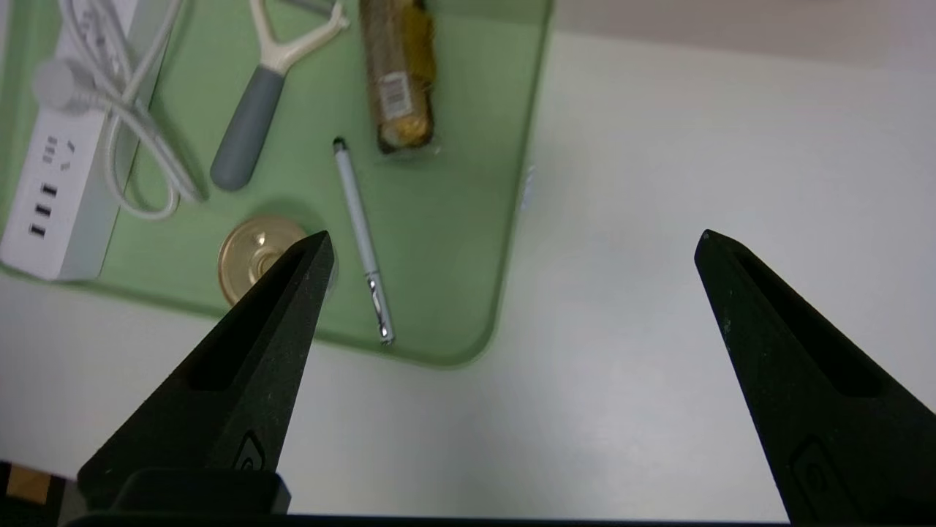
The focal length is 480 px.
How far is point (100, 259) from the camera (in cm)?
33.8
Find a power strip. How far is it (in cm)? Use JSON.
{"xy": [63, 211], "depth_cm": 31.0}
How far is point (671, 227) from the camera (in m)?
0.29
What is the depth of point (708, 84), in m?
0.29
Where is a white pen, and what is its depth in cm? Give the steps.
Pixel: (349, 181)
Opposite edges: (338, 137), (389, 343)
Span in the image = √((389 − 338)² + (343 − 137)²) = 212 px
Actual span ≈ 14.0 cm
Depth = focal length × actual span / span in the image = 480 × 14.0 / 212 = 31.7 cm
